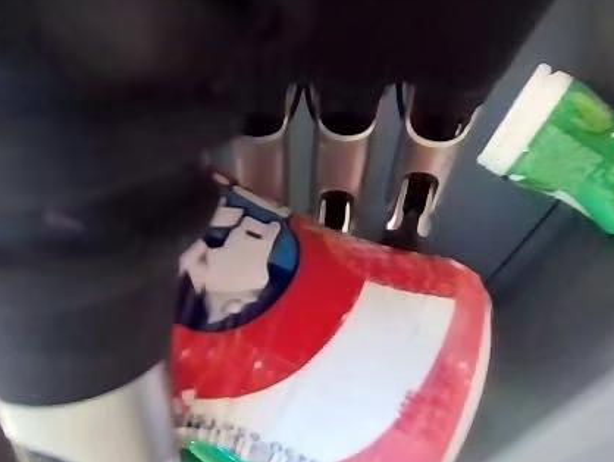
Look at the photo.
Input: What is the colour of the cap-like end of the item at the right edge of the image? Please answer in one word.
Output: White
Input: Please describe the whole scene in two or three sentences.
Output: A container with a printed illustration lies against a grey surface, close to several metallic-looking slotted parts. A large, blurred dark object covers much of the left side and the top of the view. Another packaged item extends in from the right edge.
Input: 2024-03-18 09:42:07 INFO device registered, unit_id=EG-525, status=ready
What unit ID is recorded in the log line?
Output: The unit ID is EG-525.
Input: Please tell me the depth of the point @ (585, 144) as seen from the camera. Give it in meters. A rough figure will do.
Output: approx. 0.22 m
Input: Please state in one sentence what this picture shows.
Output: The picture shows a close-up view of a red and white container with a cartoon-like face on it, partly hidden by a dark object, with a green and white item to the right.
